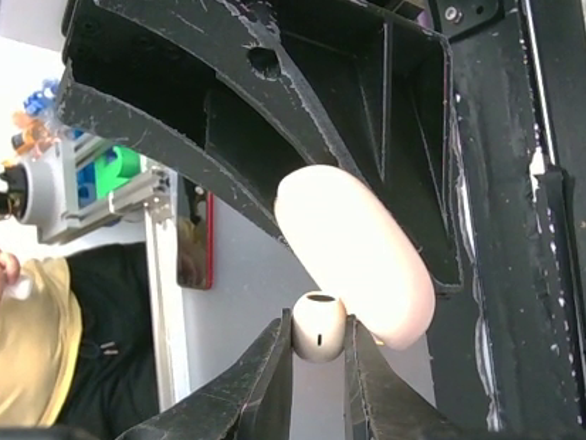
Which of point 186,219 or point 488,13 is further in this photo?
point 186,219

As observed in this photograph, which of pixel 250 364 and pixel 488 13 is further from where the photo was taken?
pixel 488 13

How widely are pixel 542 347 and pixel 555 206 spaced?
0.325ft

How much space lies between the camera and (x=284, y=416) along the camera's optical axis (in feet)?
0.365

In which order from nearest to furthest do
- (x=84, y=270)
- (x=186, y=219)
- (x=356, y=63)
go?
(x=356, y=63)
(x=186, y=219)
(x=84, y=270)

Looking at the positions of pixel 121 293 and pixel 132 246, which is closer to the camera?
pixel 121 293

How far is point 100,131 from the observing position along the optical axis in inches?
6.96

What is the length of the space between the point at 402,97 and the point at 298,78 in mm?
46

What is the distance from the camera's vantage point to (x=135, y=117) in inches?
6.69

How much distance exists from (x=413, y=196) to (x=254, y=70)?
0.055 meters

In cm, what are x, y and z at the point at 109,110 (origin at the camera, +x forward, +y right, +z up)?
(17.0, -5.3, 3.2)

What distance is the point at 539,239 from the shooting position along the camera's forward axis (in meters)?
0.381

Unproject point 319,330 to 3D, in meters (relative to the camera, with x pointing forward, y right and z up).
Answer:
(0.136, 0.007, -0.027)

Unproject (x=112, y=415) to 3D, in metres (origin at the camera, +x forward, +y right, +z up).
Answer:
(0.979, -0.315, -0.343)

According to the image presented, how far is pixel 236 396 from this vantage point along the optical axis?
90 millimetres

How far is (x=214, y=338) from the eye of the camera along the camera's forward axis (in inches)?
26.79

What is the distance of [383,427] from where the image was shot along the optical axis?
7.5cm

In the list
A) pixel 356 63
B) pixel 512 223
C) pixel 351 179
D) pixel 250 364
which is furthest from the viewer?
pixel 512 223

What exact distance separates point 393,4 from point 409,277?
93mm

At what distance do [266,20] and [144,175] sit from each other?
673mm

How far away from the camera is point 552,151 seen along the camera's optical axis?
0.384 metres

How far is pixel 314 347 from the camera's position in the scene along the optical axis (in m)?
0.137

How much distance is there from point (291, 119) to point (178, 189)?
612mm
